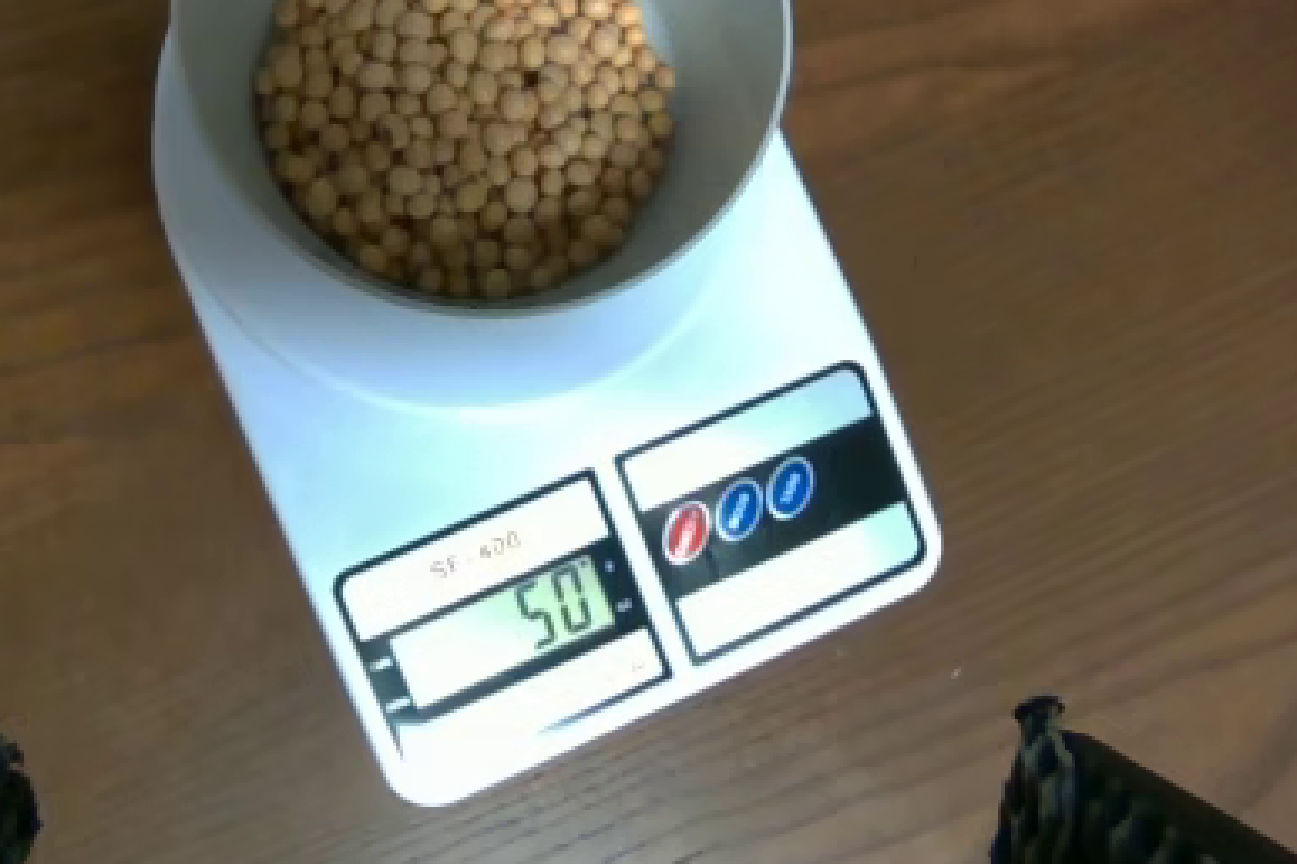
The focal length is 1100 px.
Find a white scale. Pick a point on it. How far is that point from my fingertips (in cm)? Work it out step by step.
Where the fingertips would meet: pixel (512, 791), depth ≈ 9.5 cm
White scale: pixel (599, 485), depth ≈ 26.5 cm
Ahead = object depth - fingertip depth = 26.5 - 9.5 = 17.0 cm
Right of the fingertips ≈ 1.9 cm
Down from the fingertips ≈ -1.4 cm
Straight-line distance = sqrt(ahead^2 + right^2 + down^2) = sqrt(17.0^2 + 1.9^2 + (-1.4)^2) = 17.2 cm
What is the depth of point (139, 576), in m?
0.271
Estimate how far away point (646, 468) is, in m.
0.267
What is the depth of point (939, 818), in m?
0.287
